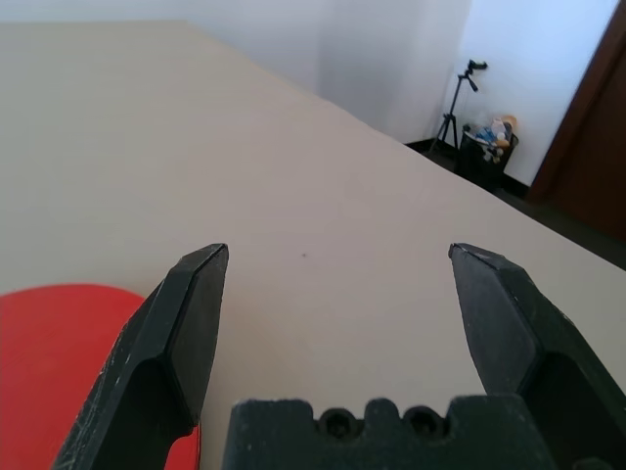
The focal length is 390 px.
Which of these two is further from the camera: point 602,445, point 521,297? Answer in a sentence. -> Checking point 602,445 against point 521,297, the farther from the camera turns out to be point 521,297.
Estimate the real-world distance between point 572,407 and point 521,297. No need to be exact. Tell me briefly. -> The 3D distance between point 572,407 and point 521,297 comes to 1 inch.
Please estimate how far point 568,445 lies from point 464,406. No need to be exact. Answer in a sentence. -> Taking depth into account, point 568,445 and point 464,406 are 1 inch apart.
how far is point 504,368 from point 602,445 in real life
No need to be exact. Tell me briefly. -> From point 602,445 to point 504,368 it is 1 inch.
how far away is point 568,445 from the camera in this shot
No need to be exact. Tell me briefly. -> The depth at point 568,445 is 3 inches.
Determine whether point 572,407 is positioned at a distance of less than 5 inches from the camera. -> Yes.
